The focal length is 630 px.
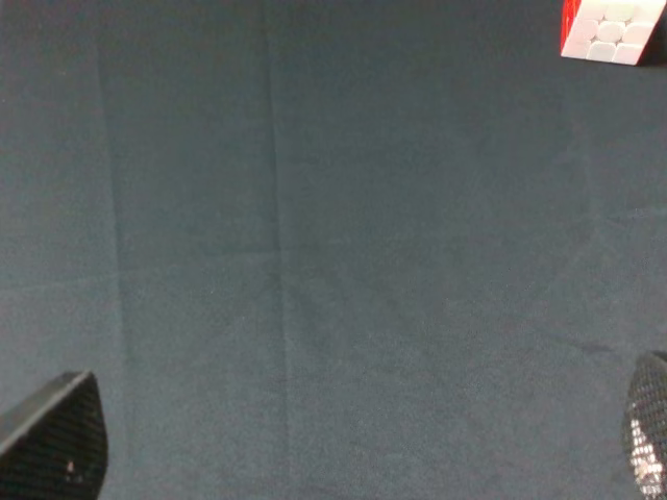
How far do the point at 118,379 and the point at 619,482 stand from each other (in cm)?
27.2

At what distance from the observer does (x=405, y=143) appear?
0.441 m

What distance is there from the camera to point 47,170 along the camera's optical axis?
1.403 feet

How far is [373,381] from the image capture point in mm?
354

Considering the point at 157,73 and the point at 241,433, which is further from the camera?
the point at 157,73

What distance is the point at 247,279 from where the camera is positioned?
1.267 ft

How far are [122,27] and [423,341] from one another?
34.3 cm

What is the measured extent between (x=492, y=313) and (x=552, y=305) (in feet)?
0.120

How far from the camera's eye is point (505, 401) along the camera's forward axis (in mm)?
349

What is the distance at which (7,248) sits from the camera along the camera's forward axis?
0.397 m

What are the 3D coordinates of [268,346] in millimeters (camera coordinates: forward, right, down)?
(365, -41, 53)

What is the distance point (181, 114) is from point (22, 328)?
7.12 inches

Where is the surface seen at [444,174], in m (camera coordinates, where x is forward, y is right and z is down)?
(0.428, 0.071, -0.054)

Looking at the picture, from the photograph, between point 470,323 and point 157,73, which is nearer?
point 470,323

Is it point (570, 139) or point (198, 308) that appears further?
point (570, 139)

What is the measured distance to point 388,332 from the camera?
1.211ft

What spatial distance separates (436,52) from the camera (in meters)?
0.487

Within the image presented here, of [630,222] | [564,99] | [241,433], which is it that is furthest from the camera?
[564,99]

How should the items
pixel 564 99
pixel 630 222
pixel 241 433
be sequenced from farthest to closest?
pixel 564 99 > pixel 630 222 > pixel 241 433

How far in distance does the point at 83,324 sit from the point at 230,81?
8.17 inches

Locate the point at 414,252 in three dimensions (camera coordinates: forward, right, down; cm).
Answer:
(39.7, 4.7, -0.1)

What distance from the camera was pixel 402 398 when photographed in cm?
34.9

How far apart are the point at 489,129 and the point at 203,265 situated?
0.719 feet
